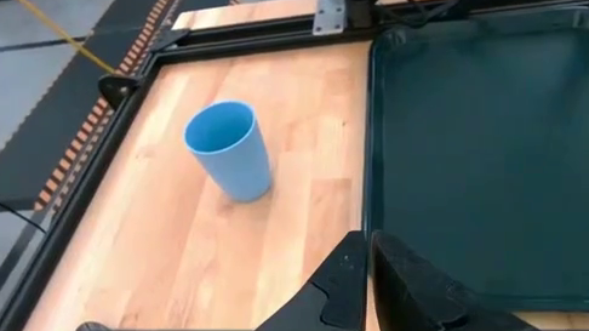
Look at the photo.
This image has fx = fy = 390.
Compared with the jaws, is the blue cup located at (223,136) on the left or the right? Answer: Pretty sure it's left.
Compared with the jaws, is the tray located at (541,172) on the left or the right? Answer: Pretty sure it's right.
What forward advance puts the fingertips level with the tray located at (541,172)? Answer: 31.0 centimeters forward.
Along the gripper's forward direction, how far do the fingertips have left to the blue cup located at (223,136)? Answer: Close to 34.1 centimeters.
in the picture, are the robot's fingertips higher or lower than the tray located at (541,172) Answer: In the picture, the robot's fingertips appear lower than the tray located at (541,172).
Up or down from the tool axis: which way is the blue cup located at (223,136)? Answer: It's down in the gripper's frame.
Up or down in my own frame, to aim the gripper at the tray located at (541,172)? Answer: Move down.
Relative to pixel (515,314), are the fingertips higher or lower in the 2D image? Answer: In the 2D image, the fingertips appear higher than pixel (515,314).
